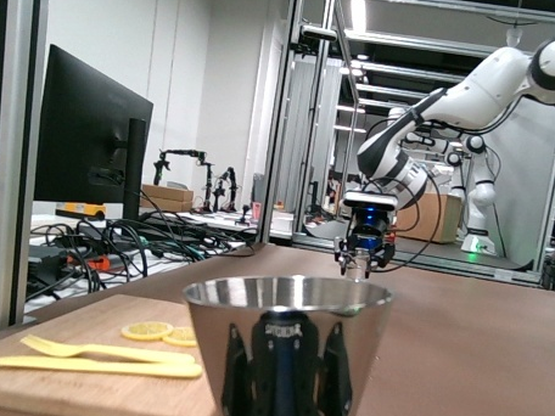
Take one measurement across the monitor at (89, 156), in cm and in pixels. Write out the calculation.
Actual size ≈ 31.4 cm
Edges: (83, 203), (101, 74)
Size in pixels = √((101 − 83)² + (203 − 74)²) = 130 px
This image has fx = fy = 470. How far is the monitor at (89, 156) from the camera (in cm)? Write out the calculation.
Depth = focal length × actual size / size in pixels = 470 × 31.4 / 130 = 113.5 cm
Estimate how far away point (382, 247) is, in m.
0.955
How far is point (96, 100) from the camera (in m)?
1.116
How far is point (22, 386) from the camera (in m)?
0.381
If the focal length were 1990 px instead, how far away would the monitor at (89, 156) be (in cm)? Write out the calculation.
Depth = focal length × actual size / size in pixels = 1990 × 31.4 / 130 = 480.7 cm
